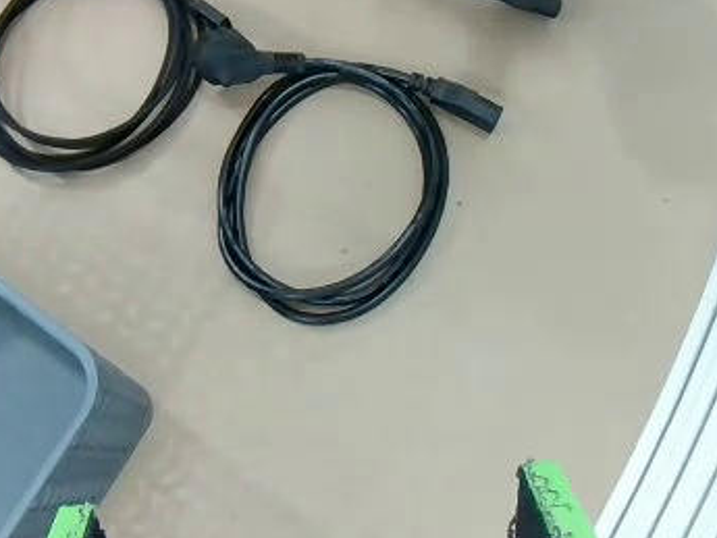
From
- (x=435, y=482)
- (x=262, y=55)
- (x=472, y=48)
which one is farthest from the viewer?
(x=472, y=48)

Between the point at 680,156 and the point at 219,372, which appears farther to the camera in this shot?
the point at 680,156

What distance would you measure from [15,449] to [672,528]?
0.490m

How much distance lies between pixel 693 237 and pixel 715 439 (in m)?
0.213

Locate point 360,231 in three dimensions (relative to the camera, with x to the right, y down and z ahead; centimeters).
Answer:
(0.1, -2.2, 44.8)

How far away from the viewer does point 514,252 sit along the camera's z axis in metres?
0.445

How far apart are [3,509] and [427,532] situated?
9.96 inches

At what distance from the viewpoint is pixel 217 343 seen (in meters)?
0.432

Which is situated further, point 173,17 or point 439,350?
point 173,17

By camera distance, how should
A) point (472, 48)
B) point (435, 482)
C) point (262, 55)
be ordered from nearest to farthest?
point (435, 482) → point (262, 55) → point (472, 48)

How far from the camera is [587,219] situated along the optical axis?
0.449 meters

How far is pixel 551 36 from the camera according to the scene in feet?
1.578

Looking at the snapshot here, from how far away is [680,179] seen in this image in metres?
0.456

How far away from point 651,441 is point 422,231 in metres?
0.286

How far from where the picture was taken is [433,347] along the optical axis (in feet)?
1.415

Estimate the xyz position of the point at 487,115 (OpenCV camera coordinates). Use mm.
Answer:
(79, -93, 445)

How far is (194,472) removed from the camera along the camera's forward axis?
0.414m

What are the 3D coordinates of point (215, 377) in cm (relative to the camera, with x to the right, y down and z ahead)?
(-8.3, 6.3, 42.7)

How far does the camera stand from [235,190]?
17.52 inches

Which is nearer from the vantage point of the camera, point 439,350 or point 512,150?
point 439,350

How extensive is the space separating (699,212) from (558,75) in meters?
0.128

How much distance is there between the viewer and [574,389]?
42.5cm

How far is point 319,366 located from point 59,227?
18.8 centimetres
